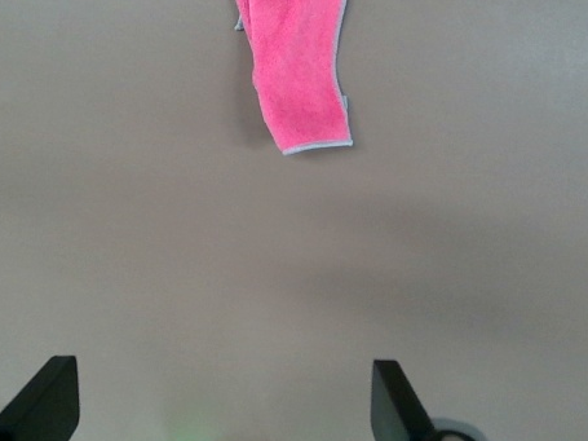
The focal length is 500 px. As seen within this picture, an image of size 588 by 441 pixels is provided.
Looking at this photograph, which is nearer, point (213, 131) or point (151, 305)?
point (213, 131)

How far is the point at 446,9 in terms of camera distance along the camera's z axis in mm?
505

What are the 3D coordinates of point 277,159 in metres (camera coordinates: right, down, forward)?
(-0.019, -0.067, 0.549)

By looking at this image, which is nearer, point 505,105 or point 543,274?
point 505,105

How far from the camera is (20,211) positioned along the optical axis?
55.4cm

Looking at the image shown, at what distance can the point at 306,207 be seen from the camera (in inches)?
22.40

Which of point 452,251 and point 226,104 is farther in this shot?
point 452,251

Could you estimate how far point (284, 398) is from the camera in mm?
654

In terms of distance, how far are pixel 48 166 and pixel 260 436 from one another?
0.43 metres

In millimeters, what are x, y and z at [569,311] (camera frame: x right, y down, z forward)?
(331, 108, 628)

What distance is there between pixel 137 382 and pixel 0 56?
1.371 feet

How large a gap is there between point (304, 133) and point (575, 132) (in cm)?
30.4

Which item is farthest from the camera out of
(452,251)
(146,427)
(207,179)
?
(146,427)

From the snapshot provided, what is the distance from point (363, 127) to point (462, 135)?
107 millimetres

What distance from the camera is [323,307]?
0.61 metres

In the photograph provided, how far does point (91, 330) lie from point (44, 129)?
25.0 cm

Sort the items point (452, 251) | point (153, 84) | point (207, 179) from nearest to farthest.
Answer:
point (153, 84) < point (207, 179) < point (452, 251)

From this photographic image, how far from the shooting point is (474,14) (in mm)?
508

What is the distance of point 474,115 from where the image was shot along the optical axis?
0.54 meters

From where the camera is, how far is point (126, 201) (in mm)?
556

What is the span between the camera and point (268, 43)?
1.575 ft

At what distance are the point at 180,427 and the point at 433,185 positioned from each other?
0.45 m

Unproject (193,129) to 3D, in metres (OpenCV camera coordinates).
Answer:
(-0.110, -0.099, 0.534)
